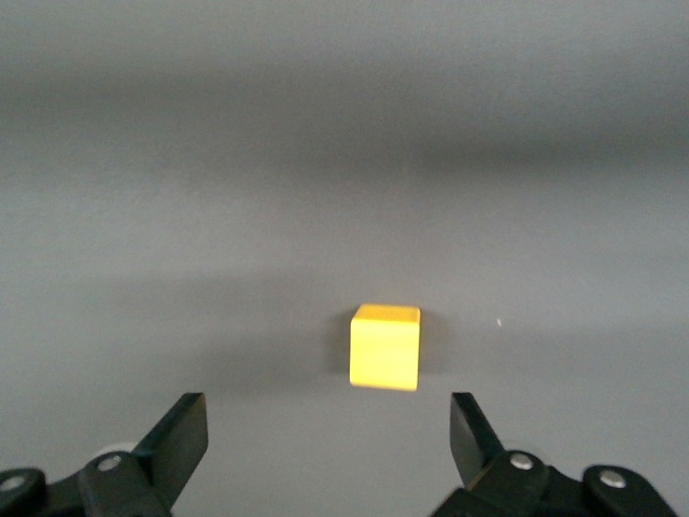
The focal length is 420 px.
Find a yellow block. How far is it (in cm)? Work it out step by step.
Position in the image: (383, 347)
Endpoints: (350, 346), (418, 348)
Size in pixels = √((418 − 350)² + (348 − 346)²) = 68 px
True size ≈ 4.9 cm
Depth = focal length × true size / size in pixels = 420 × 4.9 / 68 = 30.3 cm
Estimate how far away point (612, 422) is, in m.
0.349
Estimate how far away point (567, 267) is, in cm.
33.5
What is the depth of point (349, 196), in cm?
33.8
